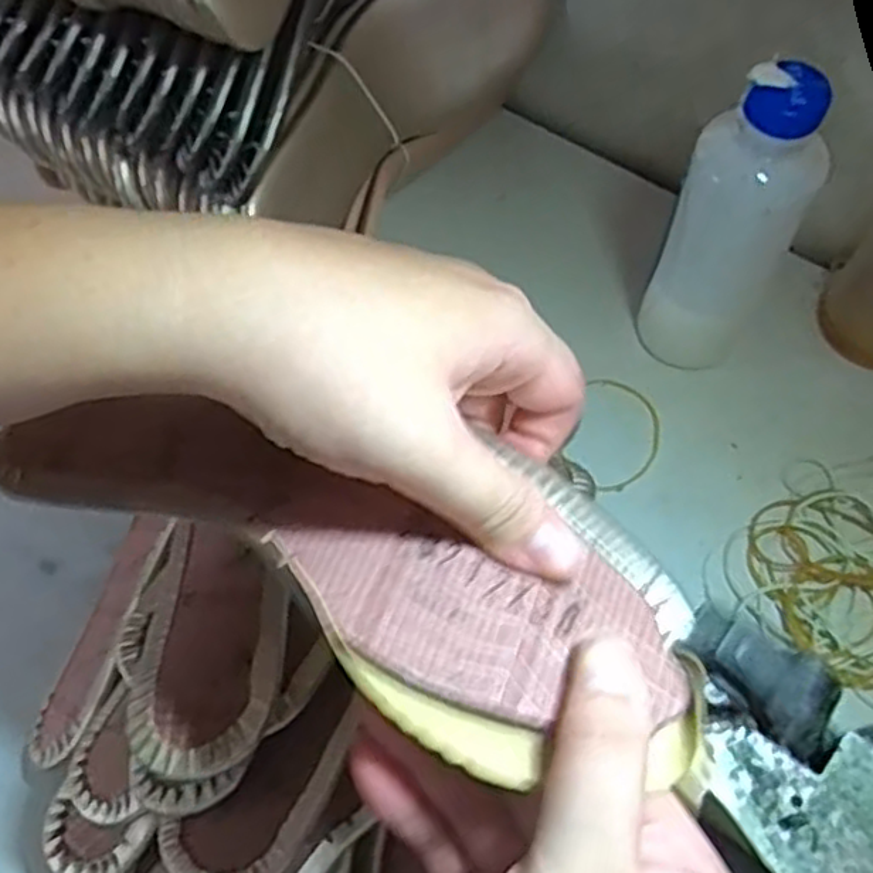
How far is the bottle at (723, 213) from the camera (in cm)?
43.1
